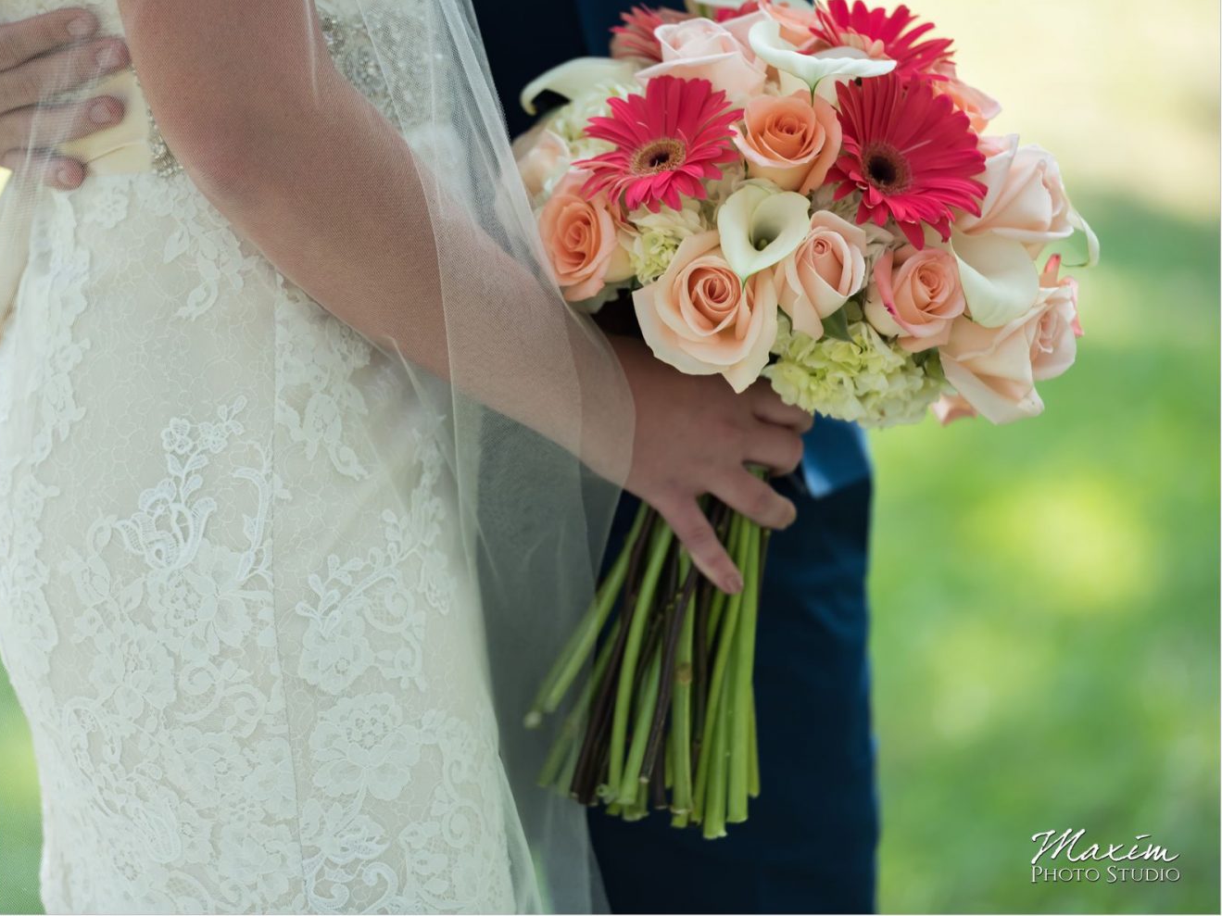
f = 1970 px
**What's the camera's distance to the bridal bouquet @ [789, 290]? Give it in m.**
0.90 metres.

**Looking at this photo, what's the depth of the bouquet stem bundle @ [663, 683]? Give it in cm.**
102 centimetres.

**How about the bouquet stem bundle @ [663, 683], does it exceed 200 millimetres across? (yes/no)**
No.

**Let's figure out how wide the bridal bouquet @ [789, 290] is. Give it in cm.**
25 centimetres.

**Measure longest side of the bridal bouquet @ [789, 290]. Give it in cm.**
40 centimetres.

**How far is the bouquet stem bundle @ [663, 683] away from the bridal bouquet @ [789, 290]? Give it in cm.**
23 centimetres.

